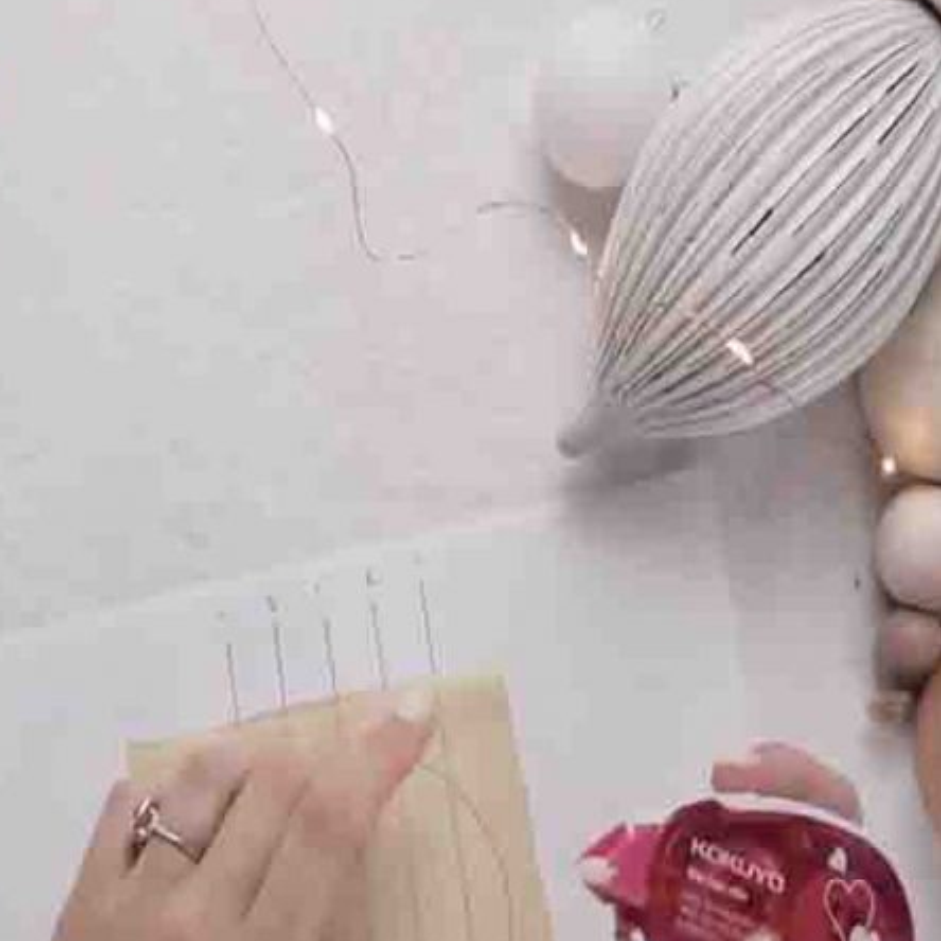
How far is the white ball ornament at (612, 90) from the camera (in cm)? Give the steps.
Endpoints: (600, 9), (600, 194)
True size ~ 5.2 cm
Size in pixels = 194 - 9 = 185 px
Focal length ~ 2040 px
Depth = focal length * true size / size in pixels = 2040 * 5.2 / 185 = 57.3 cm
